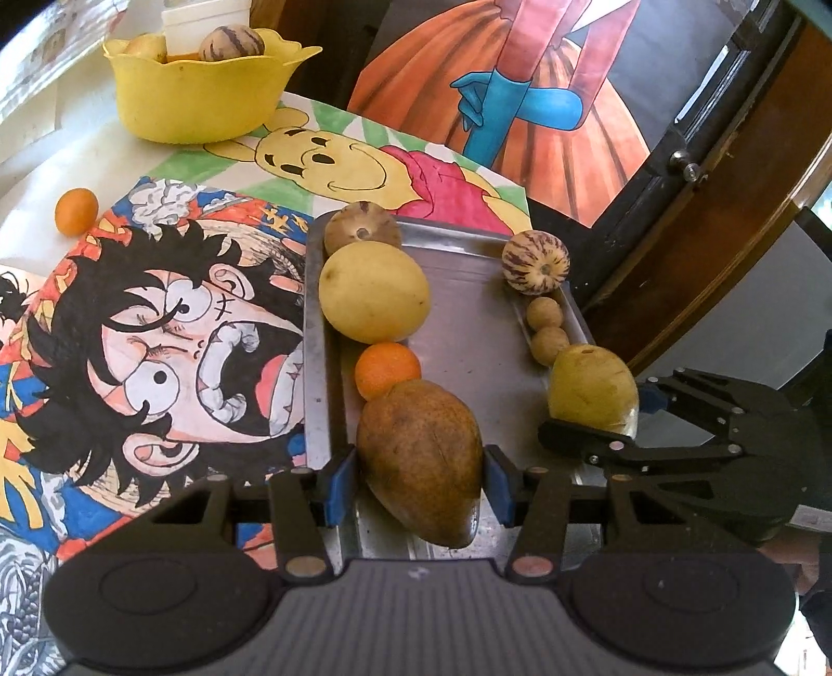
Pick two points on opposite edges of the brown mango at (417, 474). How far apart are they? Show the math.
Physical size ≈ 6.1 cm
Edge pixels: (412, 533), (427, 381)
Size in pixels = sqrt((427 - 412)^2 + (533 - 381)^2) = 153 px
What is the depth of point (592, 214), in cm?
77.3
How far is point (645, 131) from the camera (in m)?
0.593
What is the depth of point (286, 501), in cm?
8.4
